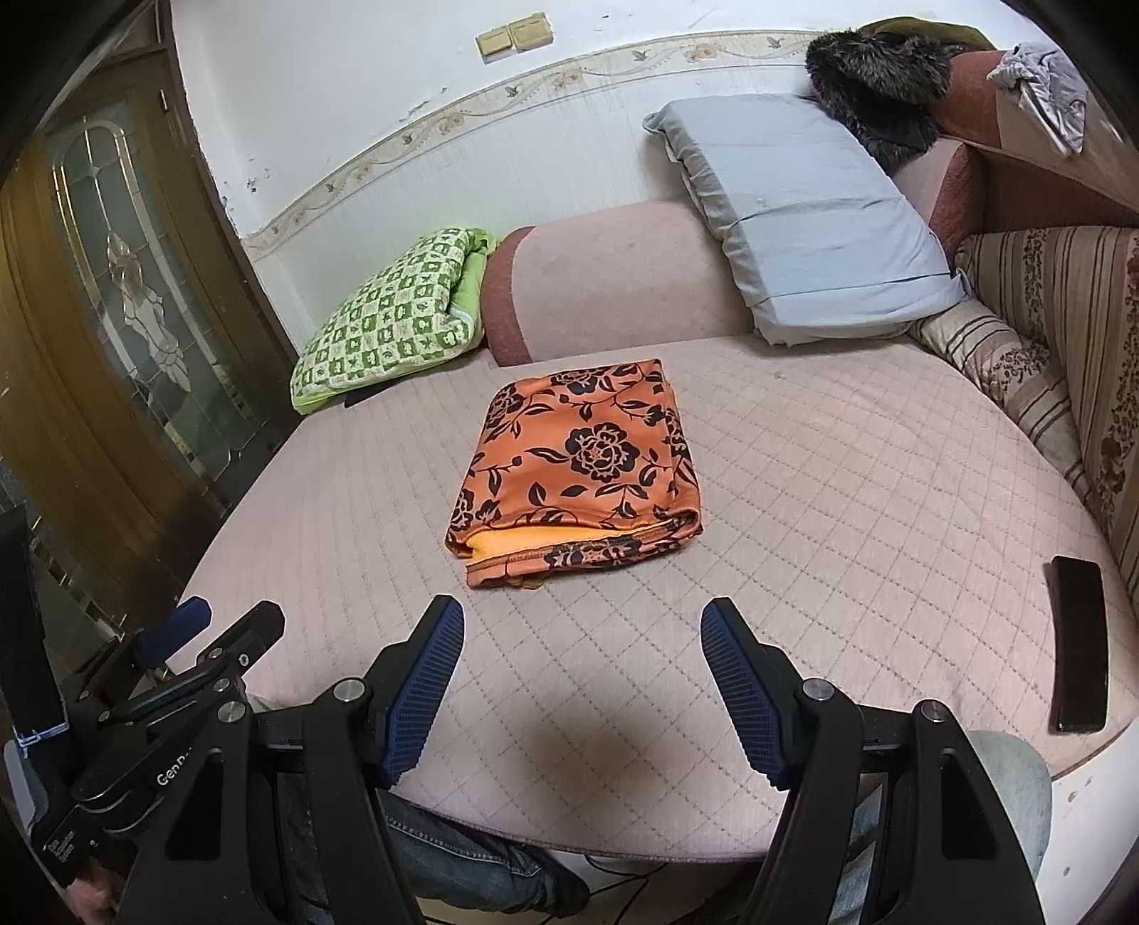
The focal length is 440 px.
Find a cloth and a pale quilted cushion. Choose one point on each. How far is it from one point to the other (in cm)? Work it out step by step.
Cloth: pixel (579, 473), depth ≈ 44.4 cm
Pale quilted cushion: pixel (883, 521), depth ≈ 34.2 cm
Offset across the image ≈ 29.5 cm
Depth offset = 44.4 - 34.2 = 10.2 cm
Distance = √(offset across the image² + depth offset²) = √(29.5² + 10.2²) = 31.2 cm
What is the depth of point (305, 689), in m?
0.39
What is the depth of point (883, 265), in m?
0.47
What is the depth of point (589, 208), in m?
0.91
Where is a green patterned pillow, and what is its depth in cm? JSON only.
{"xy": [413, 316], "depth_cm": 80.5}
